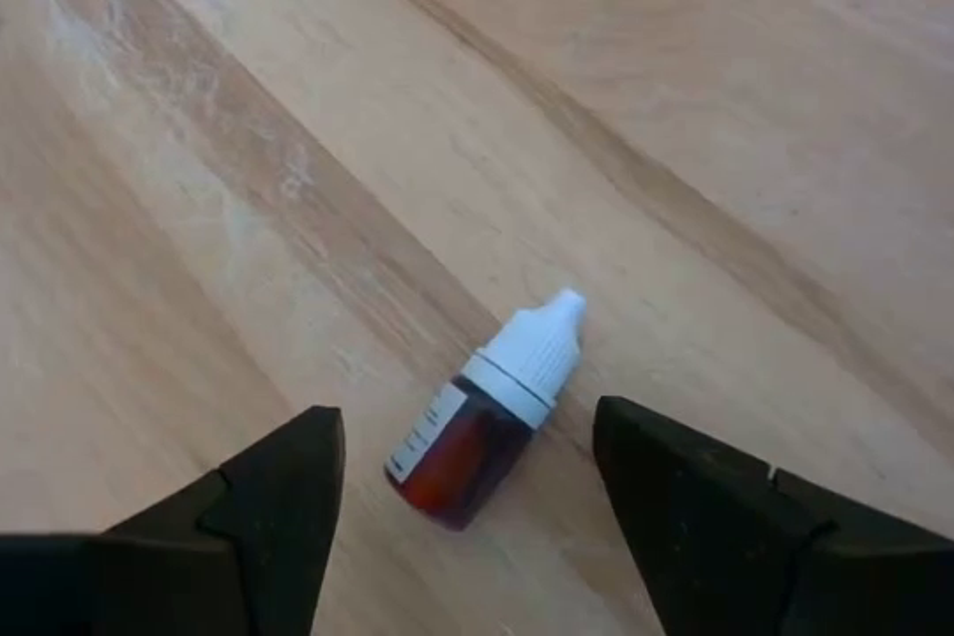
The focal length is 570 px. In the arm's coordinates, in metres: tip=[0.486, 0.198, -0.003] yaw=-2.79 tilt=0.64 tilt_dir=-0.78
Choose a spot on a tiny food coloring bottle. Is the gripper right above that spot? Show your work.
Tiny food coloring bottle: at (481, 424)
Where the gripper would land: (474, 416)
Error right in the picture ≈ 0.003 m
Error up in the picture ≈ -0.002 m
Picture right, in the arm's axes = (cos(yaw), sin(yaw)) = (cos(-2.79), sin(-2.79)) = (-0.939, -0.344)
Picture up, in the arm's axes = (-sin(yaw), cos(yaw)) = (0.344, -0.939)
Move = error right × picture right + error up × picture up = 0.003 × (-0.939, -0.344) + (-0.002) × (0.344, -0.939) = (-0.004, 0.001) m
Target = tip + move = (0.486, 0.198) + (-0.004, 0.001) = (0.482, 0.199) m
Length of the move = √((-0.004)² + 0.001²) = 0.004 m
Lined up (within 0.02 m)? 0.004 < 0.02, so yes
